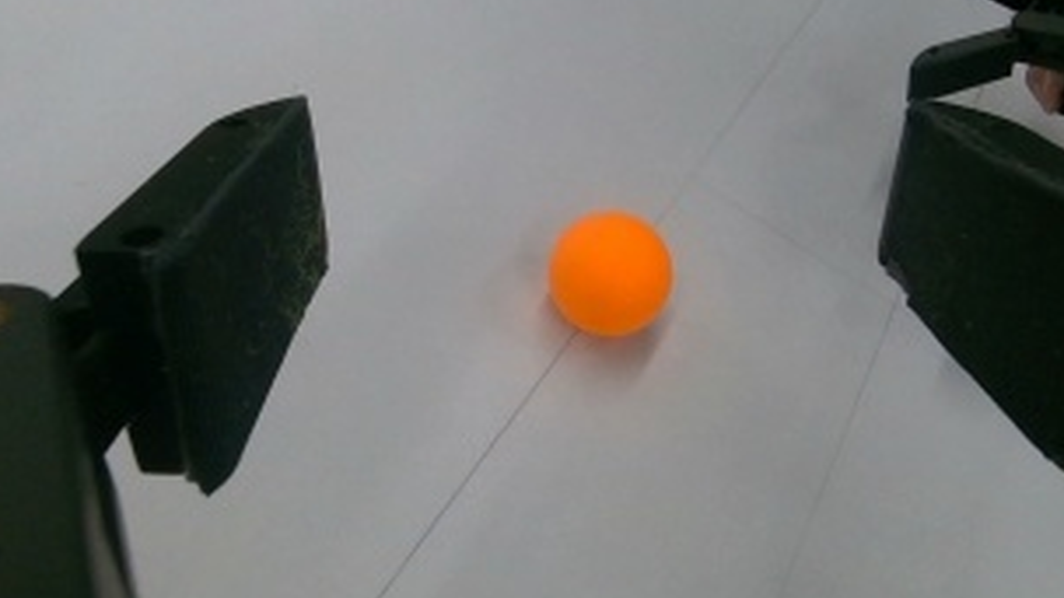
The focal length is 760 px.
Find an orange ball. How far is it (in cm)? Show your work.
Location: (610, 253)
Endpoints: (610, 211), (610, 333)
Apparent size = 333 - 211 = 122 px
Actual size ~ 3.8 cm
Depth = focal length * actual size / apparent size = 760 * 3.8 / 122 = 23.7 cm
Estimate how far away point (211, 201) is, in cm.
7.6
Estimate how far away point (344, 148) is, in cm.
28.0
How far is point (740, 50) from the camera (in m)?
0.367
